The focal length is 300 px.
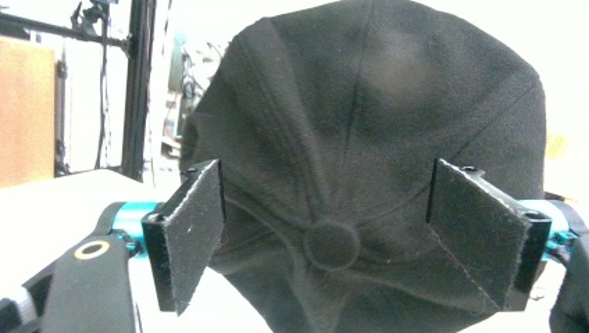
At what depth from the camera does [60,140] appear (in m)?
1.943

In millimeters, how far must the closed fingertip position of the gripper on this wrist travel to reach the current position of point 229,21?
3262

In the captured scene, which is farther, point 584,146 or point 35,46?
point 35,46

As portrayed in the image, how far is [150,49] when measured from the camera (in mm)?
1441

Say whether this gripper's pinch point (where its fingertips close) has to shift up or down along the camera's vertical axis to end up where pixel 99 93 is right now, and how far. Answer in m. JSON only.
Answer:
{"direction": "up", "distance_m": 0.340}

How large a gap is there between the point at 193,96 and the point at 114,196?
2.691 meters

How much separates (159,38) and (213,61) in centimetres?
170.5

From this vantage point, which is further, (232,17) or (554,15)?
(232,17)

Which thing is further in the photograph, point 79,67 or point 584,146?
point 79,67

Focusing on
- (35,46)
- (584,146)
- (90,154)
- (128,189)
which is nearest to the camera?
(128,189)

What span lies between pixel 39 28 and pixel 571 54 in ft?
7.438

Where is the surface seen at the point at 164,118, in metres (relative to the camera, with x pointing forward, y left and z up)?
(3.164, 1.361, 0.500)

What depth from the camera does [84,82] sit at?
188.1cm

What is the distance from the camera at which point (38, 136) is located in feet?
5.964

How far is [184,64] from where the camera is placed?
121.09 inches

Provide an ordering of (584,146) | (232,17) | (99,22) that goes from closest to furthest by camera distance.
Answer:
(99,22)
(584,146)
(232,17)

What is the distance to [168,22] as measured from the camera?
1498 millimetres

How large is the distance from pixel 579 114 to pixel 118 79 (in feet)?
7.338

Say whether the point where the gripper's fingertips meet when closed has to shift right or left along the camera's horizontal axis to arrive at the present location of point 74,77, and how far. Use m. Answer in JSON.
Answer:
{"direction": "left", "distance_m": 1.368}

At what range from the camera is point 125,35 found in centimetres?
142.9

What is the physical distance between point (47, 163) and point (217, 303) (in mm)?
2046

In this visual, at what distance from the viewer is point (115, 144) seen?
5.165 feet

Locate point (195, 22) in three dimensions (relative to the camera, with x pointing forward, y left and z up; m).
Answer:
(3.002, 0.989, 1.434)

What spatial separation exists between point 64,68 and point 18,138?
1.592 feet

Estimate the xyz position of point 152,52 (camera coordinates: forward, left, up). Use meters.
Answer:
(1.451, 0.686, 0.552)

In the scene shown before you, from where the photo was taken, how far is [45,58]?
1754mm

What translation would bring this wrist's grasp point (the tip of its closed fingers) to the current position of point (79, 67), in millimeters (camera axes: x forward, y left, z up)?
(1730, 1327, 616)
